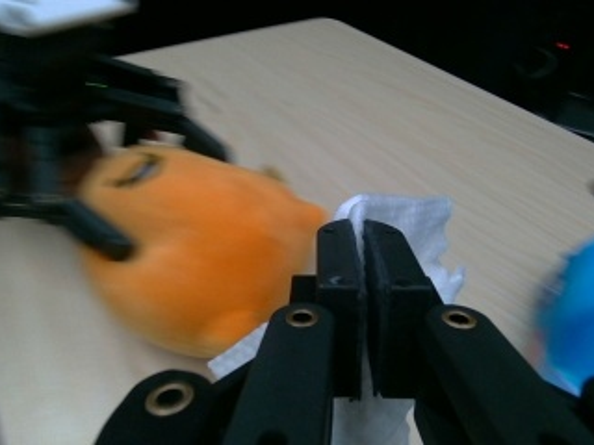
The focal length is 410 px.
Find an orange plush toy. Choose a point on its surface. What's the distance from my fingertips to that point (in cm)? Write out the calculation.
Where the fingertips would meet: pixel (347, 246), depth ≈ 11.2 cm
Orange plush toy: pixel (218, 227), depth ≈ 19.9 cm
Ahead = object depth - fingertip depth = 19.9 - 11.2 = 8.7 cm
Right of the fingertips ≈ -5.7 cm
Down from the fingertips ≈ -0.4 cm
Straight-line distance = √(ahead² + right² + down²) = √(8.7² + (-5.7)² + (-0.4)²) = 10.4 cm
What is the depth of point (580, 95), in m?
1.759
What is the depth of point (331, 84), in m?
0.528
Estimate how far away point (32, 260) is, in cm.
28.9
